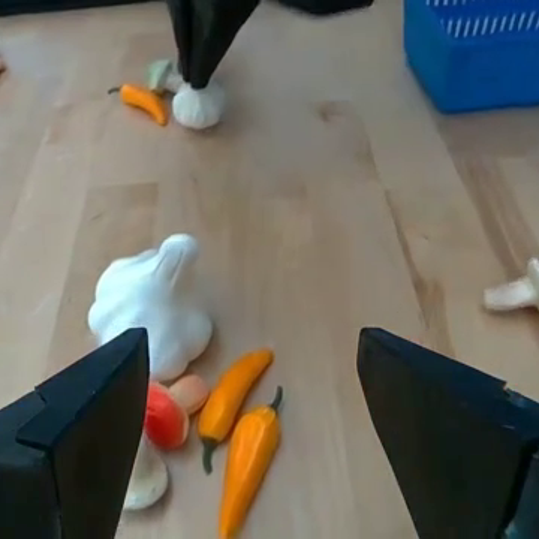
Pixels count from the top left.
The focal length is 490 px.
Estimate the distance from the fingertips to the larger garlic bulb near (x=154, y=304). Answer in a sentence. The Euclidean distance from the gripper fingertips to the larger garlic bulb near (x=154, y=304) is 10.0 centimetres.
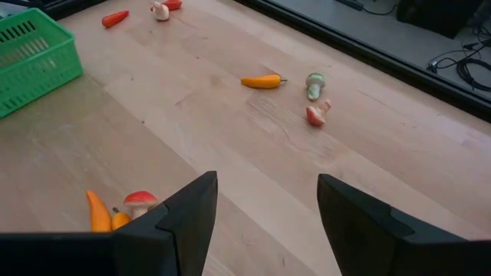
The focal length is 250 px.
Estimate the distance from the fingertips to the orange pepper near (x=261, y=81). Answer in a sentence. The Euclidean distance from the gripper fingertips to the orange pepper near (x=261, y=81) is 25.2 centimetres.
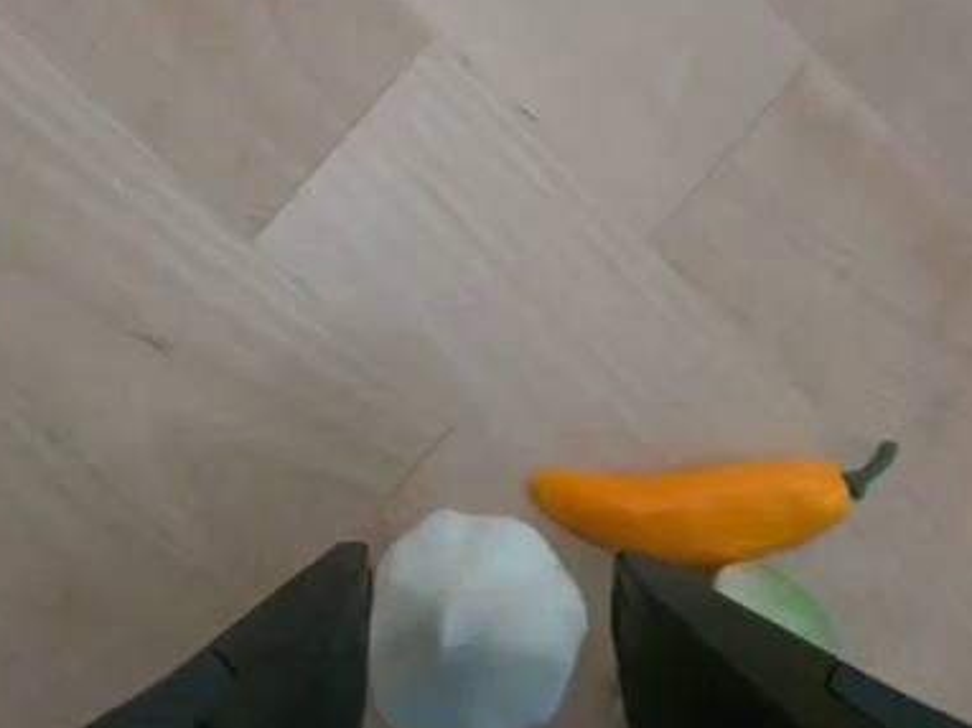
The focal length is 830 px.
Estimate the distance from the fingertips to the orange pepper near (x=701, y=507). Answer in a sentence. The Euclidean distance from the gripper fingertips to the orange pepper near (x=701, y=507) is 4.6 centimetres.
